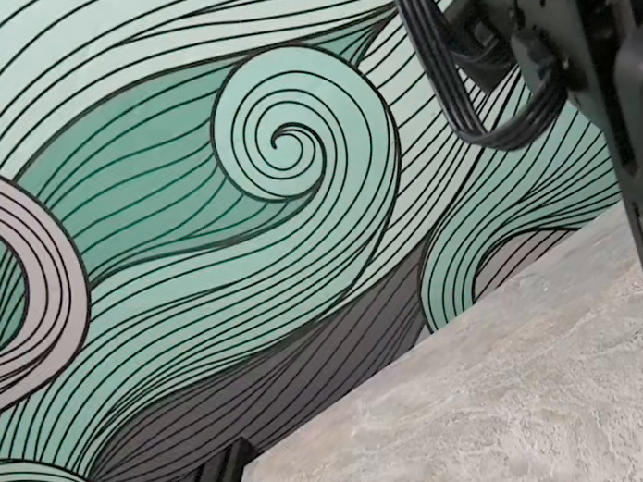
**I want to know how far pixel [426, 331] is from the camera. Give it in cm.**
59.8 cm.

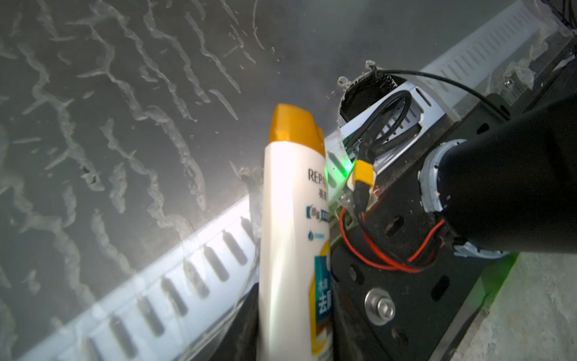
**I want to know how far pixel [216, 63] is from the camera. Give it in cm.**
14.1 cm.

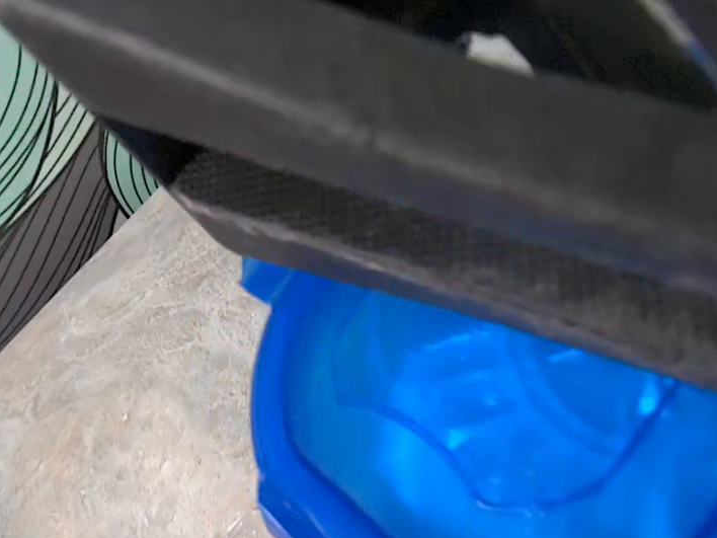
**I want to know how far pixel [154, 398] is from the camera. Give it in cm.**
37.8 cm.

